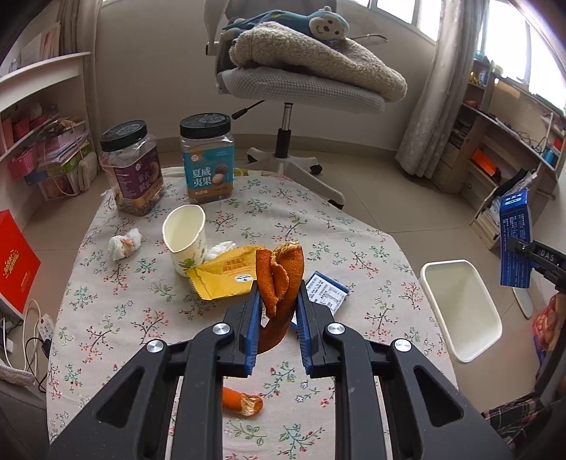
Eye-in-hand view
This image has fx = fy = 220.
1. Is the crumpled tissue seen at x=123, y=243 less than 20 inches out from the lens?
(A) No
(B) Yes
B
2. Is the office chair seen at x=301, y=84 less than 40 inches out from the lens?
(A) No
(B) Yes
B
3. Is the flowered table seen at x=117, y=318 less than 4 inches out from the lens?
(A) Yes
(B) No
B
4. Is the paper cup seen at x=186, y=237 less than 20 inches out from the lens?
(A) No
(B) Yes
B
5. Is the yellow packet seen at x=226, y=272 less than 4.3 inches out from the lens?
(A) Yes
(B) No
B
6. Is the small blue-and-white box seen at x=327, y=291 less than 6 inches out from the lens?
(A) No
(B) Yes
A
